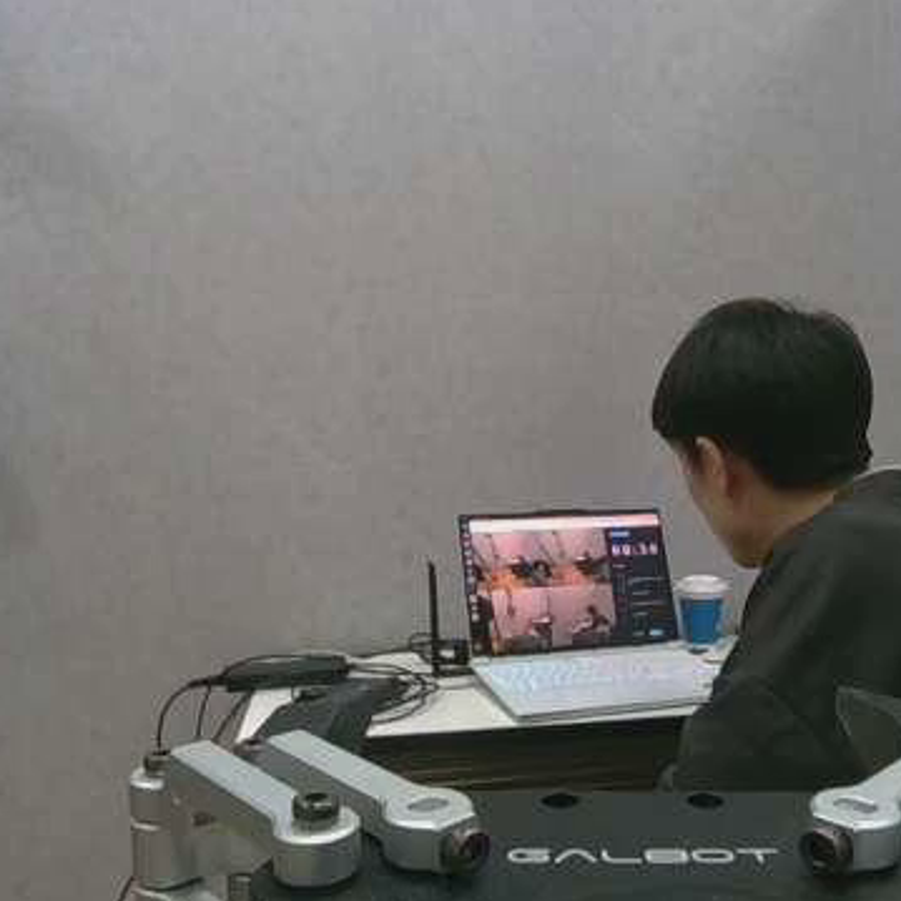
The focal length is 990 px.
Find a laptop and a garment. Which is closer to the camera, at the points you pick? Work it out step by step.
Laptop: at (568, 588), depth ≈ 155.3 cm
Garment: at (887, 598), depth ≈ 76.6 cm
Depths: 76.6 < 155.3
Answer: garment
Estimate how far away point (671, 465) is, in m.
1.828
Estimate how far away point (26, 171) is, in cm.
158.9
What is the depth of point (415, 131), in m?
1.717
